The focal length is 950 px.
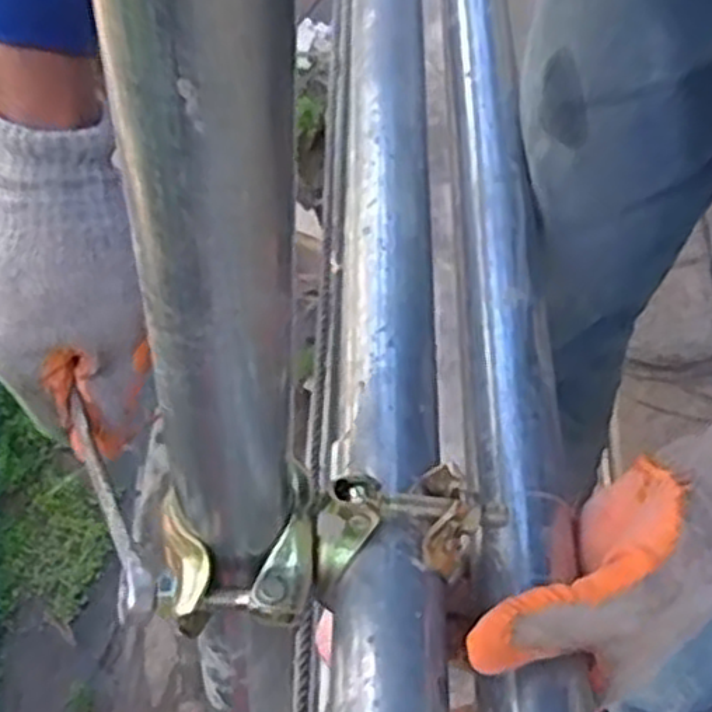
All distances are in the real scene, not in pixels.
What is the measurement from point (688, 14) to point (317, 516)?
31.5cm

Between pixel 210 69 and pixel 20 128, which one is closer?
pixel 210 69

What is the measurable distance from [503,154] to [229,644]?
0.324 metres

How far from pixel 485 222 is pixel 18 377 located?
0.858 ft

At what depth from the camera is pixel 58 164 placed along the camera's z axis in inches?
16.44

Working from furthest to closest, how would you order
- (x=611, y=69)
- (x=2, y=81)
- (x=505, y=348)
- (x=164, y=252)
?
1. (x=611, y=69)
2. (x=505, y=348)
3. (x=2, y=81)
4. (x=164, y=252)

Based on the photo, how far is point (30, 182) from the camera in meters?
0.420

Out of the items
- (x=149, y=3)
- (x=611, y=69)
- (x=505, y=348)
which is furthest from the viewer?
(x=611, y=69)

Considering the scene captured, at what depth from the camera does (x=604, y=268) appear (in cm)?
56.9

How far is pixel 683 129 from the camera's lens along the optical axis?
1.754 feet

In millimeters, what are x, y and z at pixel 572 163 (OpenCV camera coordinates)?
(118, -102, 542)

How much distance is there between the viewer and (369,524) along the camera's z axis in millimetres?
370

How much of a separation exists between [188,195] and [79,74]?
0.650ft

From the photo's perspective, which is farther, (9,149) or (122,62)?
(9,149)

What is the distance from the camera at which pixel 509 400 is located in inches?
17.89

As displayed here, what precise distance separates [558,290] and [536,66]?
0.123 m

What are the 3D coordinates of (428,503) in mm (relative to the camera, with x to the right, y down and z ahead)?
(29, 59, 373)

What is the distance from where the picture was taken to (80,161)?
422 millimetres

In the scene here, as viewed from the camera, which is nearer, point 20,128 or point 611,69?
point 20,128

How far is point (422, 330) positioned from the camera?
0.467 meters

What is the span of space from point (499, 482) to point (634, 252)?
8.20 inches

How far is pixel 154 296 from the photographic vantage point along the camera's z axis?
280mm

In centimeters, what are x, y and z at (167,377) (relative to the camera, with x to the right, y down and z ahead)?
(-6.0, 0.8, 30.1)
